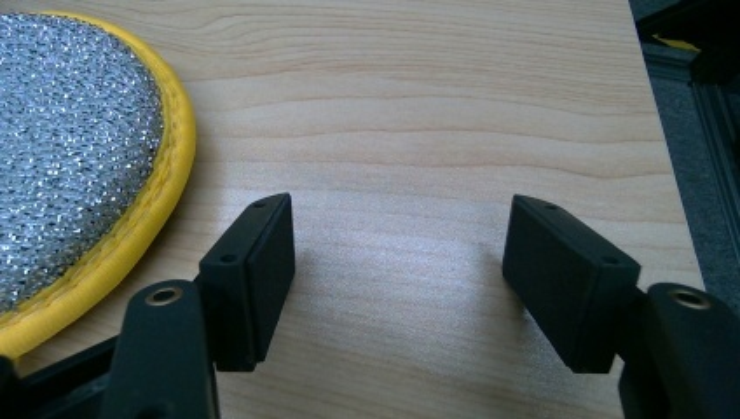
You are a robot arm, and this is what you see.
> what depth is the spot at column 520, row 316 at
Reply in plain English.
Close to 103mm.
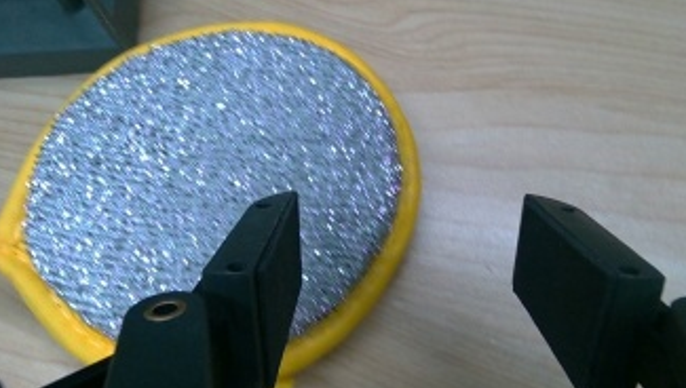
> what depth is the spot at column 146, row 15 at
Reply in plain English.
Close to 199mm.
